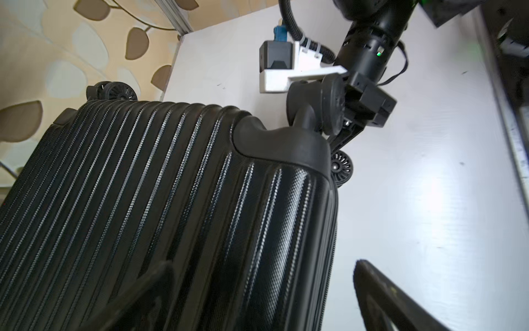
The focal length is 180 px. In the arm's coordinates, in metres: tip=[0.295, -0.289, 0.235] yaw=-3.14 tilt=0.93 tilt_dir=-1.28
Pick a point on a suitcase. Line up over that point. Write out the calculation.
Suitcase: pixel (175, 203)
Going straight down, the gripper lands at: (266, 268)
Gap right in the picture ≈ -0.079 m
Gap up in the picture ≈ 0.040 m
Picture right, in the arm's axes = (cos(yaw), sin(yaw)) = (cos(-3.14), sin(-3.14)) = (-1.000, -0.002)
Picture up, in the arm's axes = (-sin(yaw), cos(yaw)) = (0.002, -1.000)
Move = gap right · picture right + gap up · picture up = -0.079 · (-1.000, -0.002) + 0.040 · (0.002, -1.000) = (0.079, -0.040) m
Goal = tip + move = (0.295, -0.289) + (0.079, -0.040) = (0.374, -0.329) m
Distance to move = √(0.079² + (-0.040)²) = 0.089 m
Lined up to begin with (within 0.02 m)? 0.089 ≥ 0.02, so no
